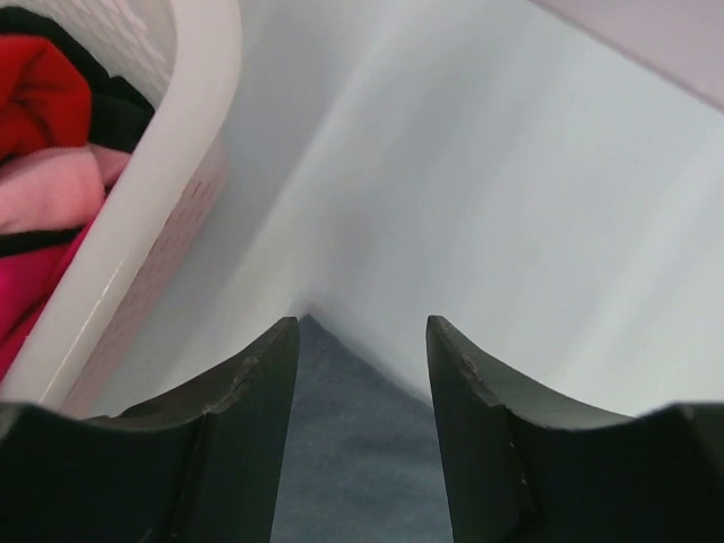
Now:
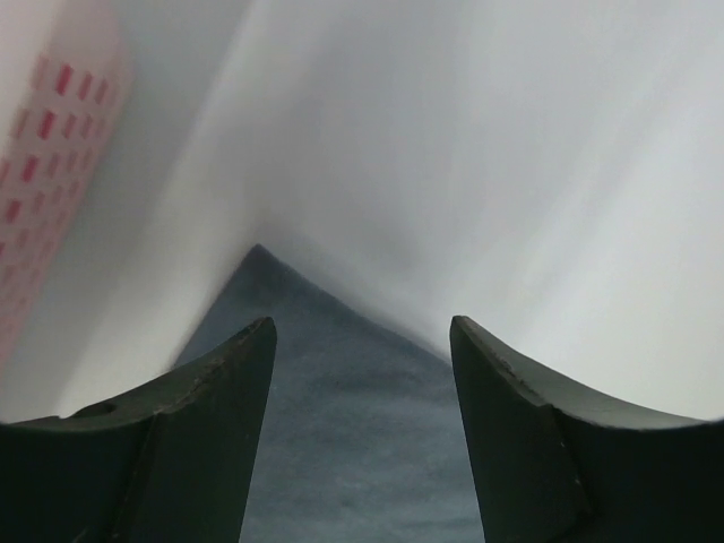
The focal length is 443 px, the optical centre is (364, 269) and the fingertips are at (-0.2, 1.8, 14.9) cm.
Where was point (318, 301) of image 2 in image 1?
[355, 366]
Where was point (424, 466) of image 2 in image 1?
[446, 537]
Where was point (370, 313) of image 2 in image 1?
[401, 383]
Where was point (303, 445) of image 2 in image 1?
[332, 502]
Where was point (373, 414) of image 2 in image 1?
[399, 478]
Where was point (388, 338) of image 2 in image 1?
[415, 406]
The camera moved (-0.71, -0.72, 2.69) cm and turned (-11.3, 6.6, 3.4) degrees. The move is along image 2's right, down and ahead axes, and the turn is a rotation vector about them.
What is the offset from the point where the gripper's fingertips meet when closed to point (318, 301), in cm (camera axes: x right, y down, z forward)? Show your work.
Same point in image 1: (355, 366)
Lens distortion: small
Corrected for the turn = (355, 366) rotated by (11.3, -6.6, -3.4) degrees = (307, 279)
Disparity in y = 279 - 301 = -22 px
Pixels from centre = 279 - 269 = 10 px
Depth = (focal length * move down - pixels from centre * move ahead) / disparity = (443 * (-0.72) - 10 * 2.69) / (-22) = (-318.96 - 26.9) / (-22) = -345.86 / (-22) = 15.7 cm
Right of the camera = (x - centre x) * depth / focal length = (318 - 364) * 15.7 / 443 = -1.6 cm
Down from the camera = (y - centre y) * depth / focal length = (301 - 269) * 15.7 / 443 = 1.1 cm
From the fingertips = (right, down, depth) - fingertips = (-1.6, 1.1, 15.7) - (-0.2, 1.8, 14.9) = (-1.4, -0.7, 0.8) cm
Would closing now pinch that exact spot? maybe
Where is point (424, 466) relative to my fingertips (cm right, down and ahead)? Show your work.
Same point in image 1: (446, 537)
Lens distortion: small
Corrected for the turn = (446, 537) rotated by (11.3, -6.6, -3.4) degrees = (401, 423)
Disparity in y = 423 - 466 = -43 px
Pixels from centre = 423 - 269 = 154 px
Depth = (focal length * move down - pixels from centre * move ahead) / disparity = (443 * (-0.72) - 154 * 2.69) / (-43) = (-318.96 - 414.26) / (-43) = -733.22 / (-43) = 17.1 cm
Right of the camera = (x - centre x) * depth / focal length = (424 - 364) * 17.1 / 443 = 2.3 cm
Down from the camera = (y - centre y) * depth / focal length = (466 - 269) * 17.1 / 443 = 7.6 cm
From the fingertips = (right, down, depth) - fingertips = (2.3, 7.6, 17.1) - (-0.2, 1.8, 14.9) = (2.5, 5.8, 2.2) cm
Would closing now pinch that exact spot? no
